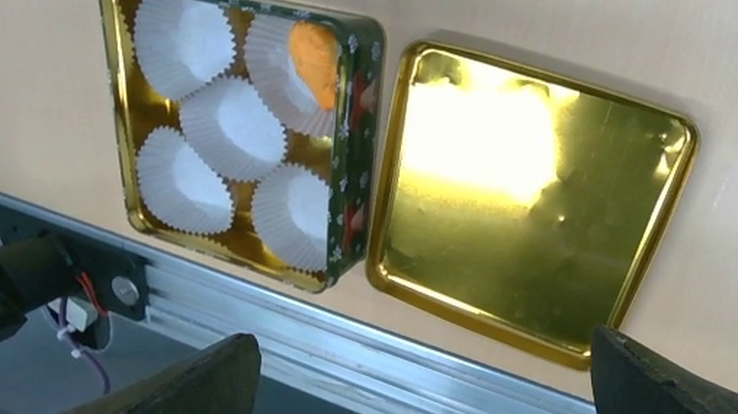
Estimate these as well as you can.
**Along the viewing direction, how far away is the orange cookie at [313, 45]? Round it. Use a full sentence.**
Seen from the camera, the orange cookie at [313, 45] lies at a depth of 0.32 m.

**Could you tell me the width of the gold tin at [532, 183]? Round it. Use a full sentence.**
The gold tin at [532, 183] measures 0.18 m across.

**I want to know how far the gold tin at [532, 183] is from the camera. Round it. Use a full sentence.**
The depth of the gold tin at [532, 183] is 0.35 m.

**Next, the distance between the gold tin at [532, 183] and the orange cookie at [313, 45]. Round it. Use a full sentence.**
As the crow flies, the gold tin at [532, 183] to the orange cookie at [313, 45] is 0.15 m.

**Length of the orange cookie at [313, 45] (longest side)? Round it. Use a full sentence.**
Based on the photo, the length of the orange cookie at [313, 45] is estimated at 0.04 m.

